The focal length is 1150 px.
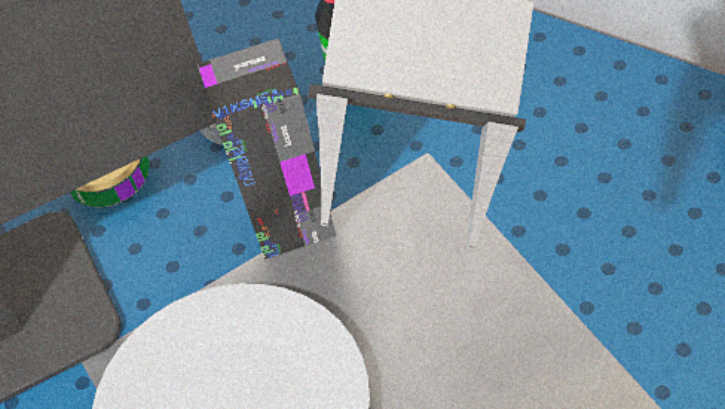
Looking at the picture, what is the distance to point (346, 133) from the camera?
1.151 metres

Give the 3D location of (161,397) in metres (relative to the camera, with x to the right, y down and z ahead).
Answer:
(-0.174, 0.167, 1.002)

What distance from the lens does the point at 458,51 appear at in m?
0.624

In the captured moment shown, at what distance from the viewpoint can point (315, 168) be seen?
99.4cm

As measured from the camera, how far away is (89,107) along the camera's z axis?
0.935 m

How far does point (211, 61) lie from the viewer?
94.7 cm

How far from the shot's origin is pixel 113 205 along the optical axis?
1134 millimetres

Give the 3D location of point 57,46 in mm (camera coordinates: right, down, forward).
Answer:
(-229, -118, 876)

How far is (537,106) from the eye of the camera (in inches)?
44.93

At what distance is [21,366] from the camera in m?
1.030

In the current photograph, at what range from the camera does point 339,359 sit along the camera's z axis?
0.990 meters
